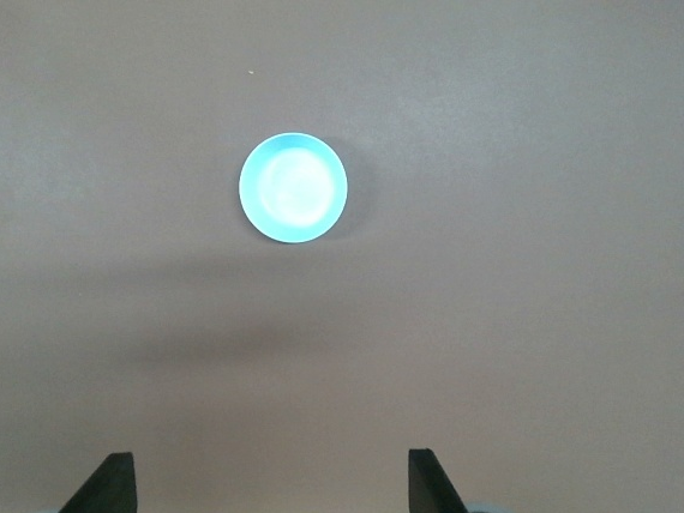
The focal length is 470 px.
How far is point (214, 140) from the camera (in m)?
0.549
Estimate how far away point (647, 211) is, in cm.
52.4
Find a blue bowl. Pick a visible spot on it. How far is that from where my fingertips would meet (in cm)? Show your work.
Where the fingertips would meet: pixel (272, 458), depth: about 16.4 cm
Blue bowl: pixel (293, 188), depth: about 54.5 cm
Ahead = object depth - fingertip depth = 54.5 - 16.4 = 38.1 cm
Right of the fingertips: about 0.0 cm
Down from the fingertips: about -17.8 cm
Distance = sqrt(ahead^2 + right^2 + down^2) = sqrt(38.1^2 + 0.0^2 + (-17.8)^2) = 42.1 cm
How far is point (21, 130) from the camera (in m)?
0.565
